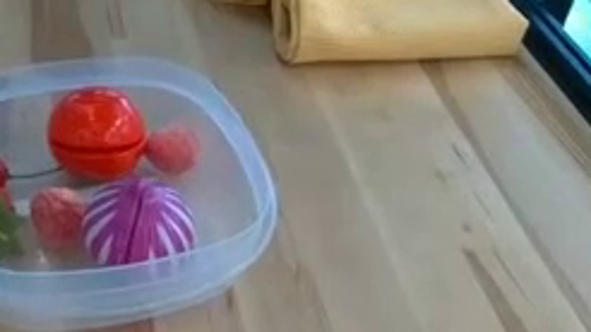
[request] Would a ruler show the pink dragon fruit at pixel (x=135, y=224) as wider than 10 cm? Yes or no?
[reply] no
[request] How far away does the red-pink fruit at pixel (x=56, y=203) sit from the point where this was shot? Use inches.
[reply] 15.7 in
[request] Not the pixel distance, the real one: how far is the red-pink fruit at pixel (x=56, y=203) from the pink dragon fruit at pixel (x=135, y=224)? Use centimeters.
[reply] 4.8 cm
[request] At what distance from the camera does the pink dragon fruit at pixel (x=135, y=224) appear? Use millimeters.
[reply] 378 mm
